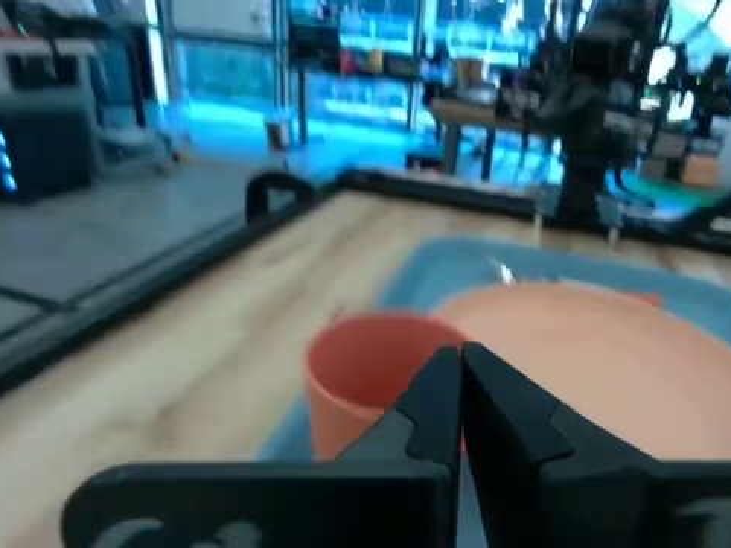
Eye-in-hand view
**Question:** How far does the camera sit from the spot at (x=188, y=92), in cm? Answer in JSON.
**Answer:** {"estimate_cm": 435.1}

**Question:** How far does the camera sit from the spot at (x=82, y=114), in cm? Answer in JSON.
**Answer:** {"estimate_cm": 289.4}

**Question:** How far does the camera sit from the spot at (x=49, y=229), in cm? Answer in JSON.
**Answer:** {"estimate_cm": 246.5}

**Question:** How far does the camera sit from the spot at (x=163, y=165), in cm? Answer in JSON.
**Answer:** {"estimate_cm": 344.6}

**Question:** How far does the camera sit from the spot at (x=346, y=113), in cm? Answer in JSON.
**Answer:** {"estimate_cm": 386.9}

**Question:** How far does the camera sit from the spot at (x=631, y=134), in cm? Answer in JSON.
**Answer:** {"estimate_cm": 48.7}

